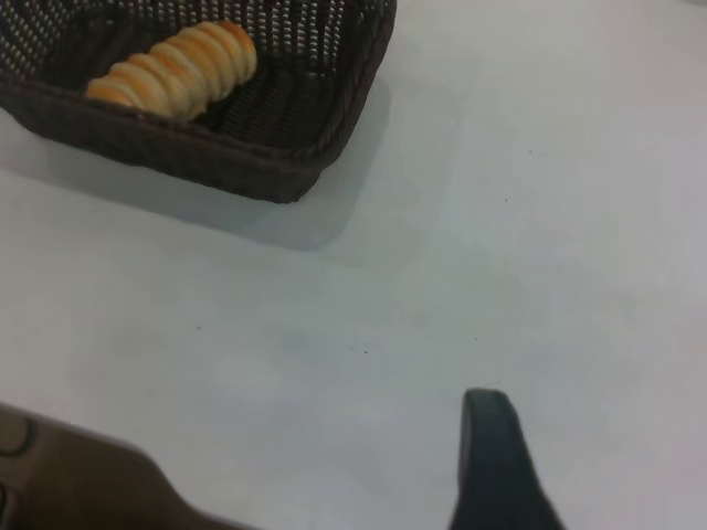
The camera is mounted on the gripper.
Measured in 3D, the distance from the point at 81,170 to the point at 519,218 is 34.9 centimetres.
Measured in 3D, the distance from the point at 509,215 to the point at 261,160 is 21.0 centimetres.
Measured in 3D, the distance from the point at 38,92 to the point at 594,314 is 41.4 centimetres.
Seen from the camera, the point at 35,339 lies at a depth of 46.5 centimetres.
Seen from the camera, the point at 509,215 lies at a depth of 53.3 centimetres.
